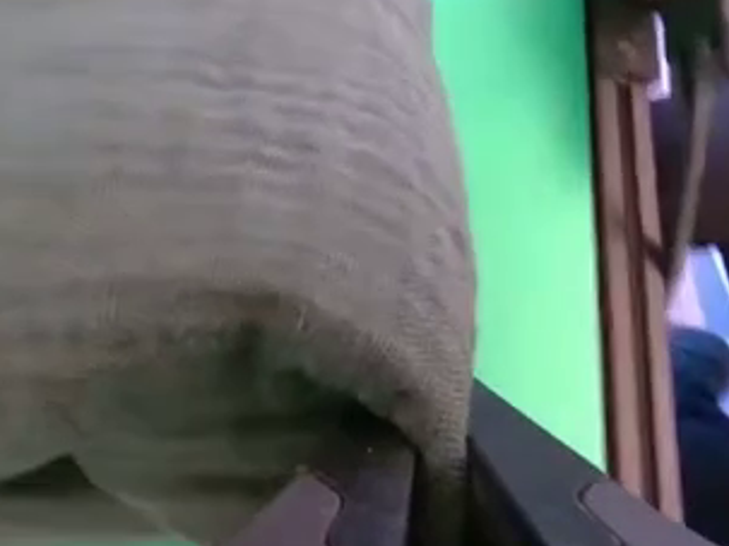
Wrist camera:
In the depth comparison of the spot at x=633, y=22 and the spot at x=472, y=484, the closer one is the spot at x=472, y=484.
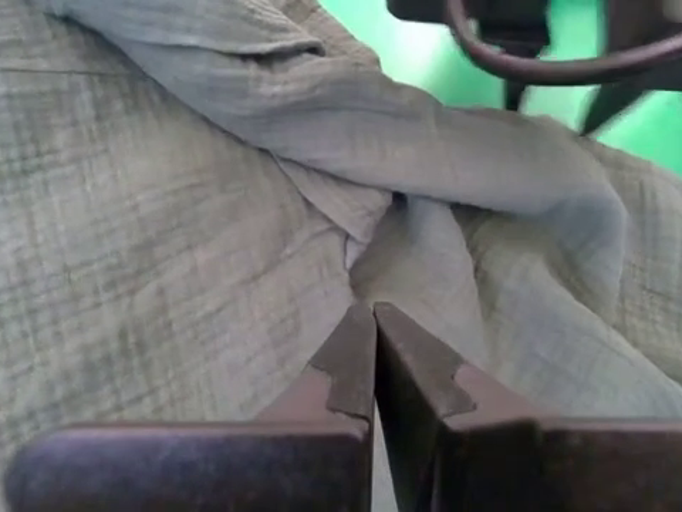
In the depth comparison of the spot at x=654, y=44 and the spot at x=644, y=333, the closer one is the spot at x=654, y=44.
